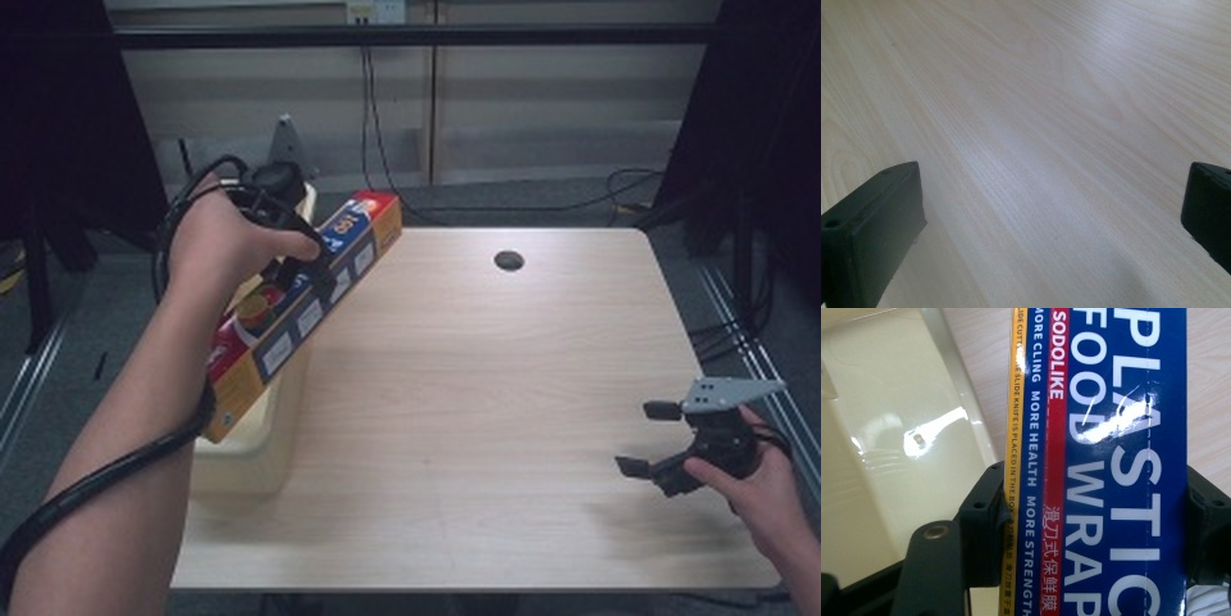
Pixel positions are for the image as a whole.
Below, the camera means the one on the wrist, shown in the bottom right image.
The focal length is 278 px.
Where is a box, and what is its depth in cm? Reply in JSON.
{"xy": [1102, 456], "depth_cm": 8.2}
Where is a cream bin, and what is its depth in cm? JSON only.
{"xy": [884, 448], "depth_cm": 30.4}
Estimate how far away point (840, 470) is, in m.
0.273
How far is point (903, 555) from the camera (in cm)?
31.0
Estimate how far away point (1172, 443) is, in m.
0.085
